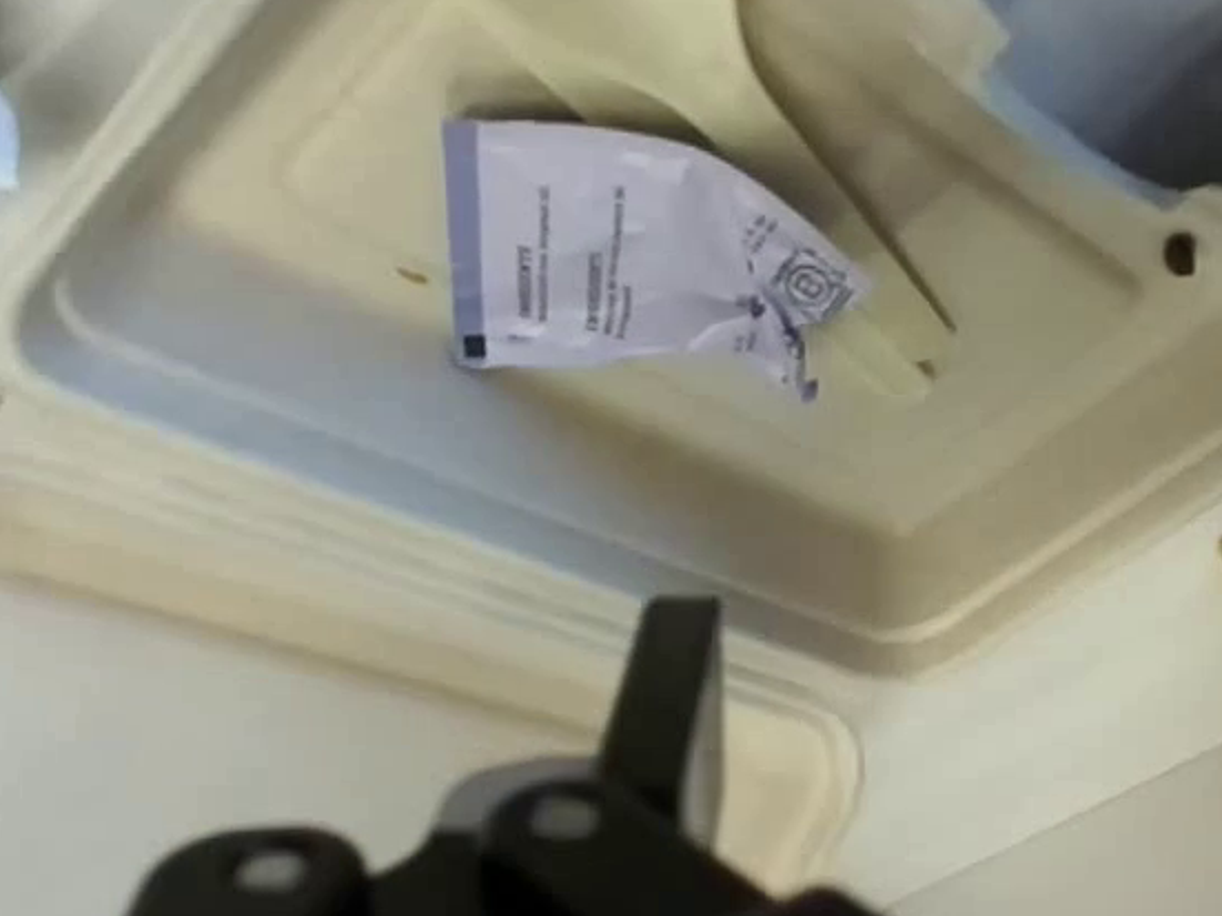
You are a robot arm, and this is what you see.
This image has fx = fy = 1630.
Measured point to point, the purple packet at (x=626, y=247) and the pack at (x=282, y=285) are 5.9 cm apart.
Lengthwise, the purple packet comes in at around 7.3 cm.
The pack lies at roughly 27.8 cm from the camera.
